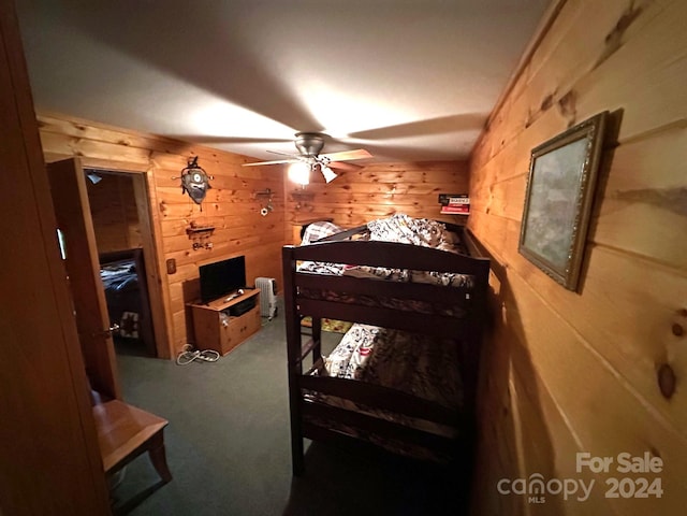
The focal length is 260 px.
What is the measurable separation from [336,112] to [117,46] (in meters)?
1.11

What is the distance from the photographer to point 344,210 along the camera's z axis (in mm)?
4492

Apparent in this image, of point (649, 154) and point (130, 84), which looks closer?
point (649, 154)

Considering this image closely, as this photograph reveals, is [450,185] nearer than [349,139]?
No

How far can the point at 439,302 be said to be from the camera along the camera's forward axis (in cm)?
123

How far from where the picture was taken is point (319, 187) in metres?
4.56

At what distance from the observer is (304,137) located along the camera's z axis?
89.4 inches

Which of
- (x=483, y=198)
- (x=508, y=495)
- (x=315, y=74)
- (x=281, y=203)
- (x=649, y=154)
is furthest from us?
(x=281, y=203)

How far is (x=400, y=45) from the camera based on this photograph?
3.28ft

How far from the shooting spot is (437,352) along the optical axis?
2105 mm

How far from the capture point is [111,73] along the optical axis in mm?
1277

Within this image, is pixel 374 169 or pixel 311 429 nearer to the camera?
pixel 311 429

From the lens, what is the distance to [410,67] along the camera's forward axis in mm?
1156

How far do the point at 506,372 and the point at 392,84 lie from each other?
1424mm

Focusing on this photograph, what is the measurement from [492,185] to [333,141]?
1506 mm

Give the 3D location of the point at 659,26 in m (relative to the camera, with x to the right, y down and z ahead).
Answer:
(0.47, -0.35, 0.39)

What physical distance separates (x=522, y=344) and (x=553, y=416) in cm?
28

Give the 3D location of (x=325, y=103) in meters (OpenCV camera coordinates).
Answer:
(-0.11, -0.94, 1.60)

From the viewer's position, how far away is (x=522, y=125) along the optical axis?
1.08m

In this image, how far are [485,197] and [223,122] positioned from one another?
2105 millimetres

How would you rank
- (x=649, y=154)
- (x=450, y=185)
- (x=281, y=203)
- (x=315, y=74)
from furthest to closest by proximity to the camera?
(x=281, y=203) > (x=450, y=185) > (x=315, y=74) > (x=649, y=154)

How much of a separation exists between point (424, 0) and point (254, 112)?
1.33 meters

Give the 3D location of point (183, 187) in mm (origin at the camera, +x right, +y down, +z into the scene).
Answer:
(-1750, -767, 2865)
